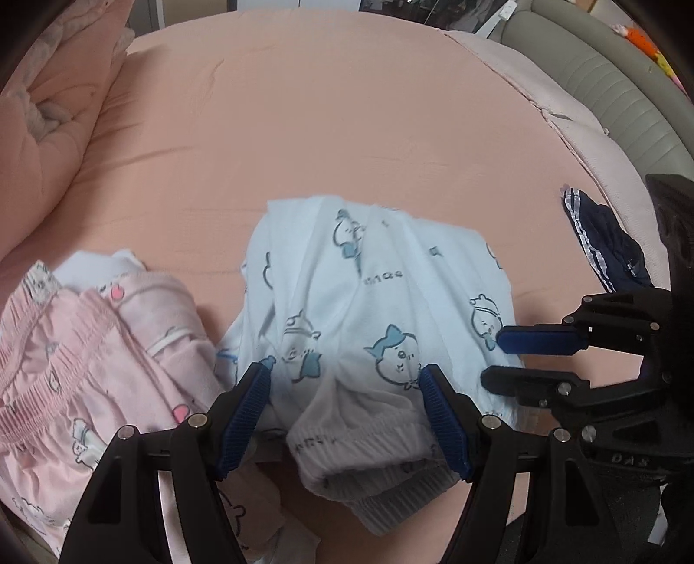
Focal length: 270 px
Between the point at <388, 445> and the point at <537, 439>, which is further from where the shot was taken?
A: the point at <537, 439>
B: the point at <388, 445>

B

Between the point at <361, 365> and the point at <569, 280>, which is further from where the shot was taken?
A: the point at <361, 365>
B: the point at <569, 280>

B

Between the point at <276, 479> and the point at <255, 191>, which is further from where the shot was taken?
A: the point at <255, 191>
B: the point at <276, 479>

A

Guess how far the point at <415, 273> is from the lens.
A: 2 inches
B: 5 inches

B

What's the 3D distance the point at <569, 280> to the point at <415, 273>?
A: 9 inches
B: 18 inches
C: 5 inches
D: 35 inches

A

